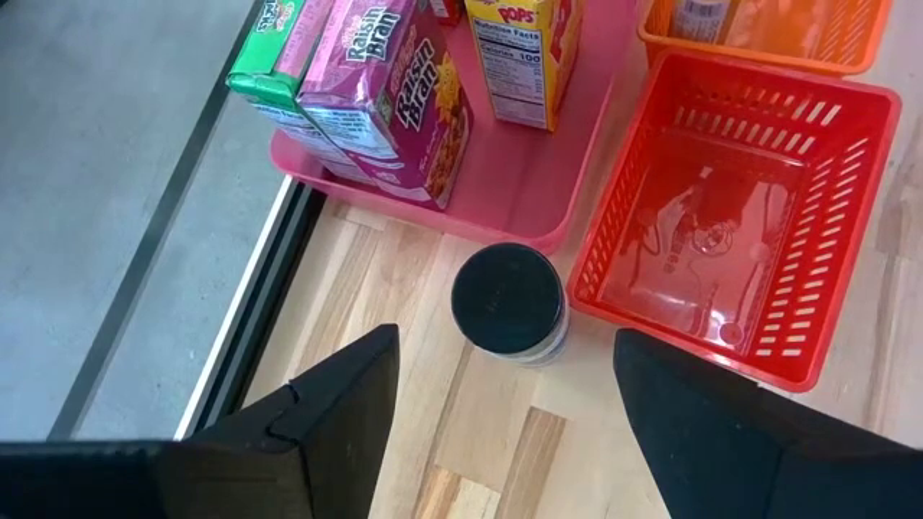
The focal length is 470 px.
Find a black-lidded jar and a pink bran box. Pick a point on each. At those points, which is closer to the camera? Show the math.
Black-lidded jar: at (508, 302), depth ≈ 18.2 cm
Pink bran box: at (392, 94), depth ≈ 21.7 cm
Comparison: 18.2 < 21.7
Closer to the camera: black-lidded jar
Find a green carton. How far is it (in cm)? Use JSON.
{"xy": [274, 65], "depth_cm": 21.8}
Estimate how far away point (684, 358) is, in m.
0.086
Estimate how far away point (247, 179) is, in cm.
136.2
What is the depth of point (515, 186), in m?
0.312
